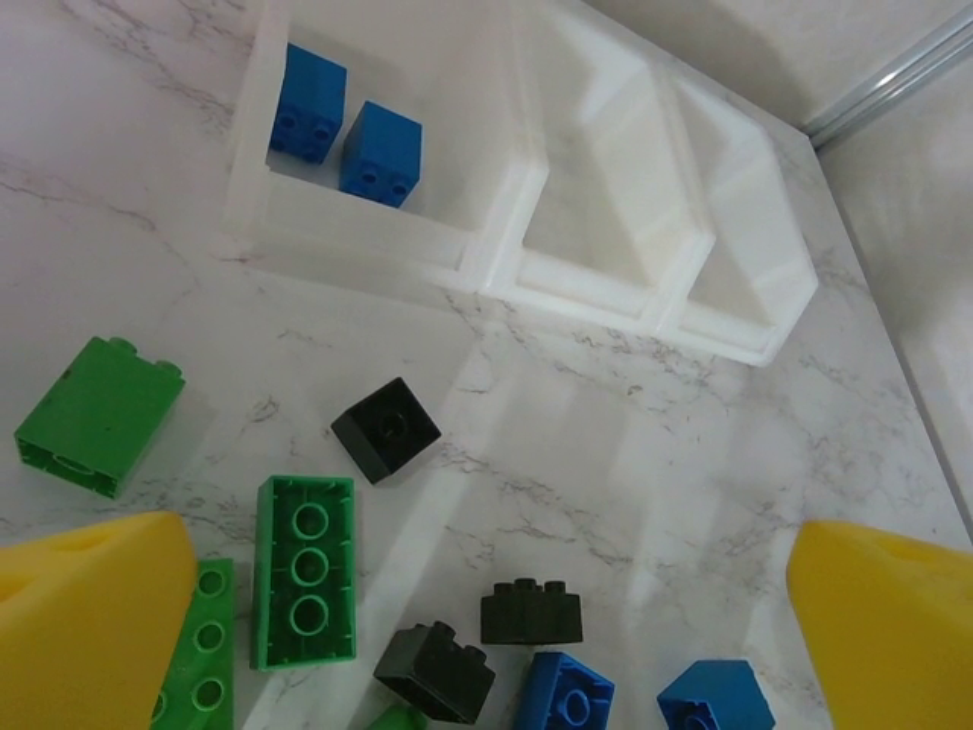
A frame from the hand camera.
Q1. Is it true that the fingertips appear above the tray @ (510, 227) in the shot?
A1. no

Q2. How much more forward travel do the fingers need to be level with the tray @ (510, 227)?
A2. 21.1 cm

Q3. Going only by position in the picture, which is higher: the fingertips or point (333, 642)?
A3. the fingertips

